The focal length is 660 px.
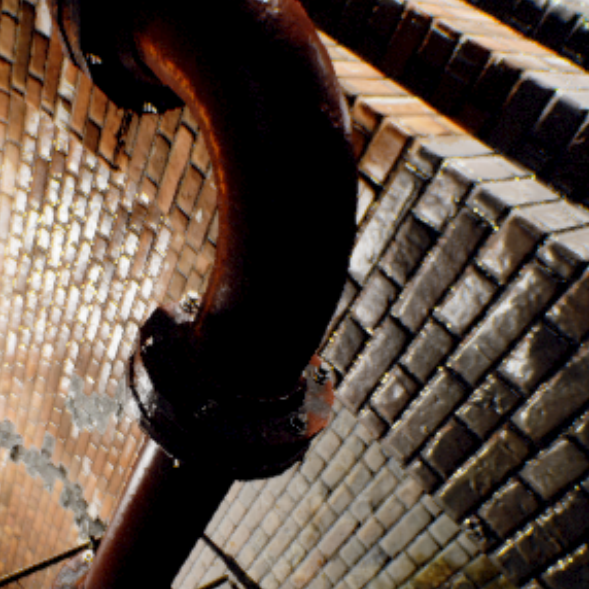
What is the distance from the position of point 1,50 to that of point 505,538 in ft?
7.82

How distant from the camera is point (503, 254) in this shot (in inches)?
60.5

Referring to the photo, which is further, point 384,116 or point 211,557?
point 211,557

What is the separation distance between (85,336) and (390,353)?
2597mm

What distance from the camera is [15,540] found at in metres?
5.18

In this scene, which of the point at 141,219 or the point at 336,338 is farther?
the point at 141,219

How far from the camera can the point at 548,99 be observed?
1745mm

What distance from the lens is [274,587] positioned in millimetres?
3222

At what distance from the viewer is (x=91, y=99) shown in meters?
2.39

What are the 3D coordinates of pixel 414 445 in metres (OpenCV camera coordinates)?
(0.30, 0.39, 1.73)

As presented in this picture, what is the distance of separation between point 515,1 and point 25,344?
3.24 meters

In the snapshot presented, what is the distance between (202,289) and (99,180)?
2.69 feet

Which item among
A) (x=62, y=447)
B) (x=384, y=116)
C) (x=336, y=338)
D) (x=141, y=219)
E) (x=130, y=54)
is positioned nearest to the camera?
(x=130, y=54)

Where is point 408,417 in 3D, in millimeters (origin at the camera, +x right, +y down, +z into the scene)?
(279, 320, 1734)

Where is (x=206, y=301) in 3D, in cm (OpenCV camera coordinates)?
(-15, 2, 113)

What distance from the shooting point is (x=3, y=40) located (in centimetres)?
250

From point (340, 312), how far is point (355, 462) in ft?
3.78

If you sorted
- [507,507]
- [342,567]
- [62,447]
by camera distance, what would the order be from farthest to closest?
[62,447] > [342,567] > [507,507]

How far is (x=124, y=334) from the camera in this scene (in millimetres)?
3668

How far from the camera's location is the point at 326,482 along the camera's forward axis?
9.50ft

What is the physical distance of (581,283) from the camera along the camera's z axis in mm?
1443

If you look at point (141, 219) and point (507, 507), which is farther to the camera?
point (141, 219)

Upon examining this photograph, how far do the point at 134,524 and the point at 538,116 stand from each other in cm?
132
